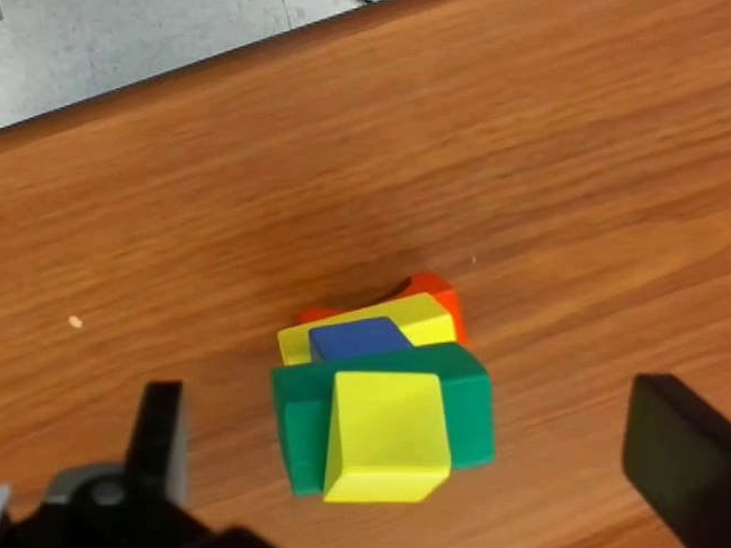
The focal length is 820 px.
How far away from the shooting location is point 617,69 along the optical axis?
13.41 inches

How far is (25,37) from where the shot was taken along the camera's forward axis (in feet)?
3.07

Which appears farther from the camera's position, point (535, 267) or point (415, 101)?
point (535, 267)

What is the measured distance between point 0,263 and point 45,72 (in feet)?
2.39

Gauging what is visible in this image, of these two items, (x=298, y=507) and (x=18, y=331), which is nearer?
(x=18, y=331)

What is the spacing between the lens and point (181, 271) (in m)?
0.32

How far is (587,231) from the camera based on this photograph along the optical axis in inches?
14.04

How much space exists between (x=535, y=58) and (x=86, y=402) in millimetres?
226

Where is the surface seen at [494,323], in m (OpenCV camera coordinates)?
(0.054, 0.022, 0.358)

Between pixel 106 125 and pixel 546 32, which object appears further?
pixel 546 32

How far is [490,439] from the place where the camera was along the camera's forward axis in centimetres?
23.9

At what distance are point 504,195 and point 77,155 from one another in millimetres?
170

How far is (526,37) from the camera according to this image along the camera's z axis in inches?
12.93

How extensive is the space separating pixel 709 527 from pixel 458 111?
21.9 cm

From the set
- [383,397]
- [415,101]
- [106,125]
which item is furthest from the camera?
[415,101]

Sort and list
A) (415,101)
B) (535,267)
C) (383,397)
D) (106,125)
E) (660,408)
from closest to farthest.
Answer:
(660,408), (383,397), (106,125), (415,101), (535,267)

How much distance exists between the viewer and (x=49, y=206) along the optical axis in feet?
0.99

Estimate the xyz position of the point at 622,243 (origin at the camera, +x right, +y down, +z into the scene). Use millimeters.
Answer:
(107, -12, 362)

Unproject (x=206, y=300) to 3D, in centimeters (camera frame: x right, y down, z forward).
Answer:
(-6.4, 1.1, 32.6)

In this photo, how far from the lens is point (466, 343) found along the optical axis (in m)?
0.36

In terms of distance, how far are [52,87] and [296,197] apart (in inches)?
29.33

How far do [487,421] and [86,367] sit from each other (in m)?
0.17

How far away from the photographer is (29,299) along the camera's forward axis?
1.015ft
